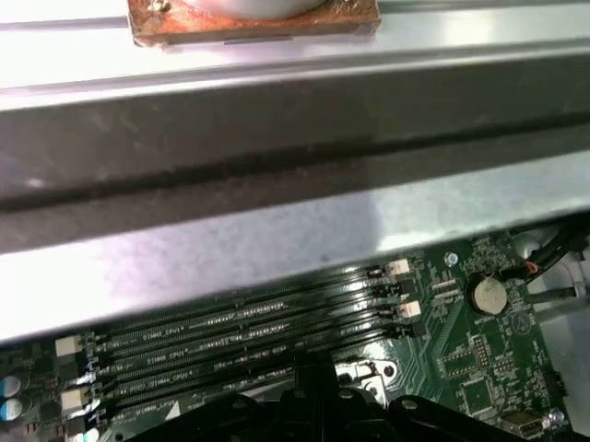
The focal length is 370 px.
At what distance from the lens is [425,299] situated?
0.194 meters

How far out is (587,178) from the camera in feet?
0.135

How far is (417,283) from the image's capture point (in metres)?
0.195

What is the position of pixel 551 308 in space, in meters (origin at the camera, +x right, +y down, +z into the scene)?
(0.162, 0.052, 0.226)

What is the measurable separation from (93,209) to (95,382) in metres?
0.149

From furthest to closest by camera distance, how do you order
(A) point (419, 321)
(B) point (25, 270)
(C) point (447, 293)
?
(C) point (447, 293)
(A) point (419, 321)
(B) point (25, 270)

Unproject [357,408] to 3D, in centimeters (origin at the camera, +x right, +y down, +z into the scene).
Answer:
(1.8, 5.3, 10.4)

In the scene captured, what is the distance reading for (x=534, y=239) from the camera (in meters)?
0.232

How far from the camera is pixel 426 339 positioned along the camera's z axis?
0.190 m

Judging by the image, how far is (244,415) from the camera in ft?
0.328

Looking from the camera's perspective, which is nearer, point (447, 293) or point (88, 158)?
point (88, 158)

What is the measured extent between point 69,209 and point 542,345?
9.64 inches

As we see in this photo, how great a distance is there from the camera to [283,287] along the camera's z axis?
0.588ft

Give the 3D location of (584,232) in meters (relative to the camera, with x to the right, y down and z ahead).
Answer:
(0.182, 0.005, 0.226)

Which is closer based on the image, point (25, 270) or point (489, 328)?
point (25, 270)

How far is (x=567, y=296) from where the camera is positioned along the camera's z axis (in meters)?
0.229

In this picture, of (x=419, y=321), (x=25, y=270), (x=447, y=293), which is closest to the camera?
(x=25, y=270)

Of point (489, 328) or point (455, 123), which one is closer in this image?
point (455, 123)

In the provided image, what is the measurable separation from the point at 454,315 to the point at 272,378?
103mm

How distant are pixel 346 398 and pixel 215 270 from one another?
0.098 m

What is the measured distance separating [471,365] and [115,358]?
6.92 inches

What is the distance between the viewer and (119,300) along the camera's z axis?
2.9 centimetres

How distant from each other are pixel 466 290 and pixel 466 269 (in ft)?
0.038
